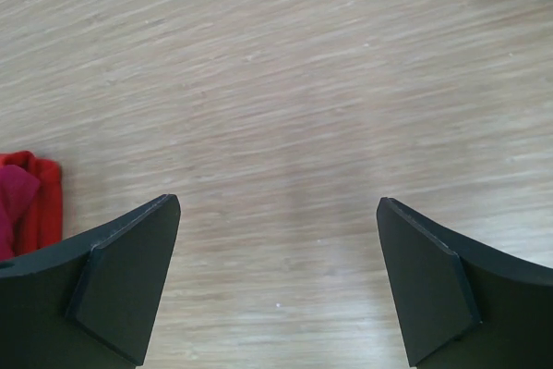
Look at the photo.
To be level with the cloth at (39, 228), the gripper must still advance nine centimetres.
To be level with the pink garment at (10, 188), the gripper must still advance eleven centimetres.
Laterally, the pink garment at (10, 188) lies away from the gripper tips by twenty-five centimetres left.
